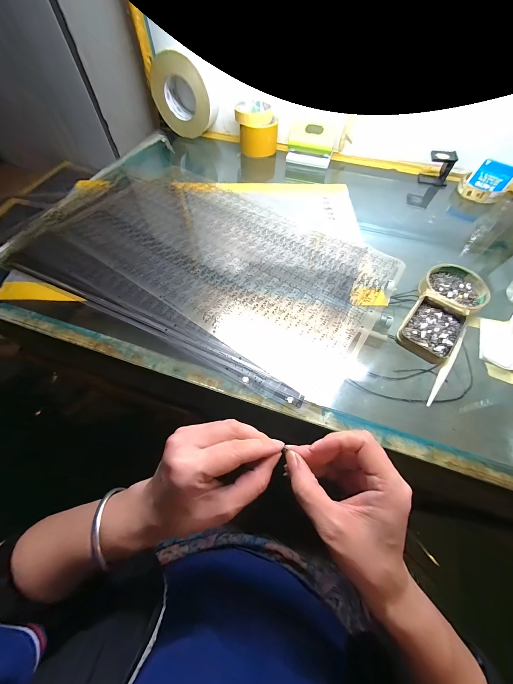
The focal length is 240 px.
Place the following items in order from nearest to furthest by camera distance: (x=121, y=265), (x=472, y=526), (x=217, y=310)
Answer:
(x=217, y=310), (x=121, y=265), (x=472, y=526)

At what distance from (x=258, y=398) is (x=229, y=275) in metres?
0.191

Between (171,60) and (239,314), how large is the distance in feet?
2.033

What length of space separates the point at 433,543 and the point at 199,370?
1.055 m

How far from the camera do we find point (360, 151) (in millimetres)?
669

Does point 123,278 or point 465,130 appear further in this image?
point 465,130

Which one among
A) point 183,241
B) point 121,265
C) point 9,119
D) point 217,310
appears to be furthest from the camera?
point 9,119

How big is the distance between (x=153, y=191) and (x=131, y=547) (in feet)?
1.800

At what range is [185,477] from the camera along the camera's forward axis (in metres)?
0.157

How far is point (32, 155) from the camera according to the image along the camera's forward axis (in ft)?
3.249

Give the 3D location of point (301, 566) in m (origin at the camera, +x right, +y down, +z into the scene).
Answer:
(0.064, 0.317, 0.332)

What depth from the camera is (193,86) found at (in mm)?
515

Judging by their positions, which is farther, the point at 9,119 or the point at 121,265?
the point at 9,119

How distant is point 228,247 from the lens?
391 millimetres

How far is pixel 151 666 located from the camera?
161 mm

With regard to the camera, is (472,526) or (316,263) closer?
(316,263)

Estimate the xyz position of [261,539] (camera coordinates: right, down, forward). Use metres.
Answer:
(0.008, 0.288, 0.343)

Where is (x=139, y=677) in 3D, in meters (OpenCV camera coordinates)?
(-0.076, 0.219, 0.154)

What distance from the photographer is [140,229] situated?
15.89 inches

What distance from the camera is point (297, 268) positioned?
370mm

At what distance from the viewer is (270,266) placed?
37.1 cm

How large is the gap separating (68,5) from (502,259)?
4.170 ft

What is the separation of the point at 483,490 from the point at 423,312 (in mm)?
761
